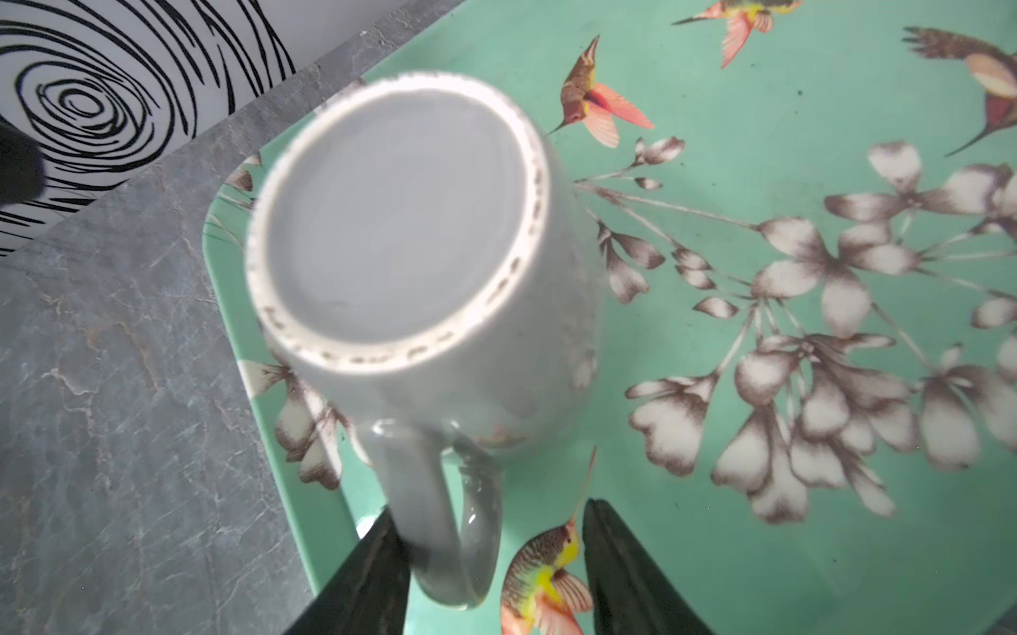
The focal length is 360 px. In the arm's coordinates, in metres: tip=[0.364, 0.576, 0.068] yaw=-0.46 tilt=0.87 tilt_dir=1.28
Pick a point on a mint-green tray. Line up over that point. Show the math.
Mint-green tray: pixel (895, 556)
Going straight down, the gripper lands at: (515, 502)
Error right in the picture: about 0.119 m
Error up in the picture: about -0.013 m
Picture right, in the arm's axes = (cos(yaw), sin(yaw)) = (cos(-0.46), sin(-0.46)) = (0.896, -0.444)
Picture up, in the arm's axes = (-sin(yaw), cos(yaw)) = (0.444, 0.896)
Move = error right * picture right + error up * picture up = 0.119 * (0.896, -0.444) + (-0.013) * (0.444, 0.896) = (0.101, -0.064) m
Goal = tip + move = (0.364, 0.576) + (0.101, -0.064) = (0.465, 0.512) m
Length of the move = sqrt(0.101^2 + (-0.064)^2) = 0.120 m
Lined up before moving (within 0.02 m)? 0.120 >= 0.02, so no
